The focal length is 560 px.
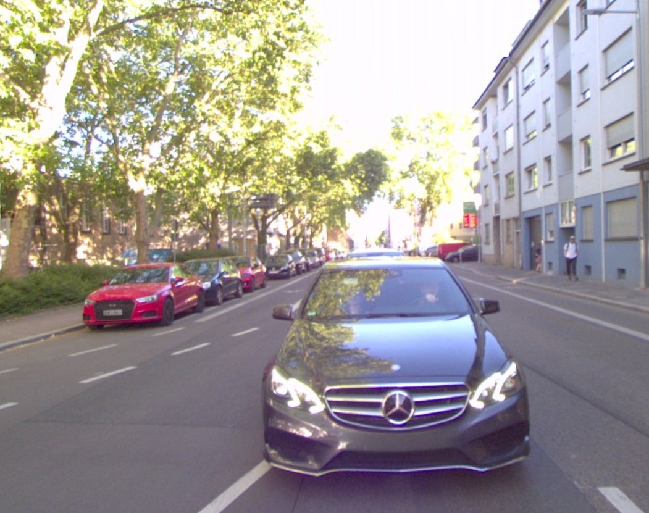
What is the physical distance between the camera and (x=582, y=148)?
2231 centimetres

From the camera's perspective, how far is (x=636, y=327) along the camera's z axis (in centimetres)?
1101

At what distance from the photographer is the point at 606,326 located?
11.2 metres

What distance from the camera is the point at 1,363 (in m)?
10.1

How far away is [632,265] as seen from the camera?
18.0 metres

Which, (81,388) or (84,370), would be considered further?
(84,370)

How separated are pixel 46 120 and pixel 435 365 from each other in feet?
49.2

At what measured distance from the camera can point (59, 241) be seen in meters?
45.0

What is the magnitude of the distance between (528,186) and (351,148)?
2224 centimetres

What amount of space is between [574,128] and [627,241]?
22.5 ft

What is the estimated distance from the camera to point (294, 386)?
12.3ft

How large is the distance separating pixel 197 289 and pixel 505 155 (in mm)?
26170

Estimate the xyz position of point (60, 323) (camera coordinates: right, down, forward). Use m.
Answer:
(-6.38, 1.63, 14.35)

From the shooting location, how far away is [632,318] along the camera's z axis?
12437mm

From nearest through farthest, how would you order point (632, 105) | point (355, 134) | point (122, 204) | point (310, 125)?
point (632, 105)
point (310, 125)
point (122, 204)
point (355, 134)

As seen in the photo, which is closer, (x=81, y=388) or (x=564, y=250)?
(x=81, y=388)

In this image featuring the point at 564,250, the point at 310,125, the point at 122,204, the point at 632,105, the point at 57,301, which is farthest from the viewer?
the point at 122,204

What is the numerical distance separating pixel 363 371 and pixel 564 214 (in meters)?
23.6

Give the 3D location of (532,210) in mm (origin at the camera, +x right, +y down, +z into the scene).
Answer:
(11439, -2510, 29623)

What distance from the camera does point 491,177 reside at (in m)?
39.7

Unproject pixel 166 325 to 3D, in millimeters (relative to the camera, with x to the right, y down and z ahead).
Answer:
(-3402, 1506, 12732)

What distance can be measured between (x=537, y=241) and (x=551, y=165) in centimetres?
465

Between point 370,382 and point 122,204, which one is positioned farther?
point 122,204
